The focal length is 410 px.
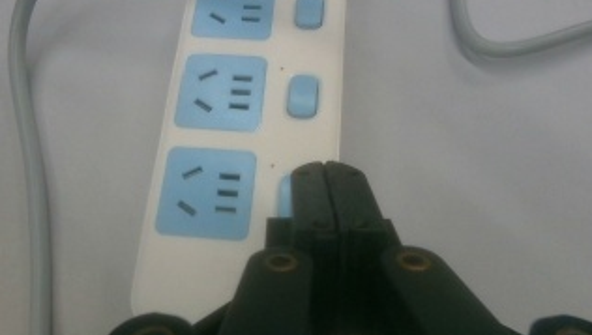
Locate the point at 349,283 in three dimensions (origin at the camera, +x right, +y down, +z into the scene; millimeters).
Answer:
(11, 23, 81)

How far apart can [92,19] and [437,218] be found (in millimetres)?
196

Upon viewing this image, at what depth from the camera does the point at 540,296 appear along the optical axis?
0.559 ft

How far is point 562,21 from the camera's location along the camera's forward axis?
0.212 m

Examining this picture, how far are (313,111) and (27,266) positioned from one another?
0.138 metres

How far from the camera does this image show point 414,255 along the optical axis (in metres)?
0.074

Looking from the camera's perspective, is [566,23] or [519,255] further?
[566,23]

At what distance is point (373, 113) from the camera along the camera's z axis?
19.4 cm

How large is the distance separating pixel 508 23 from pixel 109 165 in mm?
209

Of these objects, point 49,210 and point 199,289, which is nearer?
point 199,289

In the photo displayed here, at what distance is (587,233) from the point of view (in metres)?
0.179

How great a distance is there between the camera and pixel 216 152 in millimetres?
156

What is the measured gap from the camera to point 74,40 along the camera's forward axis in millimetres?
204

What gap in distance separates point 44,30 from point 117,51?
4.1cm

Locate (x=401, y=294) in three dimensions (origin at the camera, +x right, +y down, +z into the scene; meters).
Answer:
(0.016, 0.020, 0.064)

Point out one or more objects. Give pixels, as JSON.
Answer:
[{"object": "switch", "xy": [285, 195]}]

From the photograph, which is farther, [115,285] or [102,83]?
[102,83]

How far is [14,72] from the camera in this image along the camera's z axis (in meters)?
0.189
